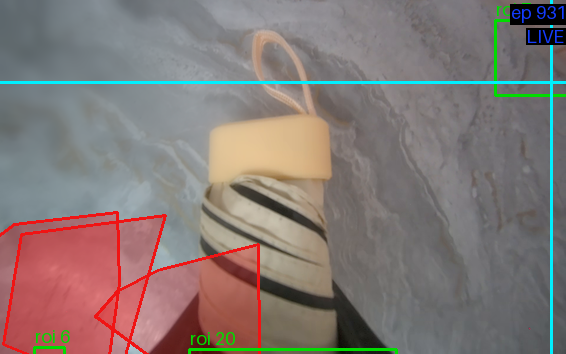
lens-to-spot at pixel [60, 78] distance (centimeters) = 10.3
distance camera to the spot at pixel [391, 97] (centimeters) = 12.1
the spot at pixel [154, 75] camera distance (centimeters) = 10.8
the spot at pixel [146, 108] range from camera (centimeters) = 10.7
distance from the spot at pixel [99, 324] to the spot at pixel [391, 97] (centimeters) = 19.9
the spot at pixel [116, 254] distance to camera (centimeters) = 10.2
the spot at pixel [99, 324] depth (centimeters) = 10.0
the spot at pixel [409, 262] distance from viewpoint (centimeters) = 11.7
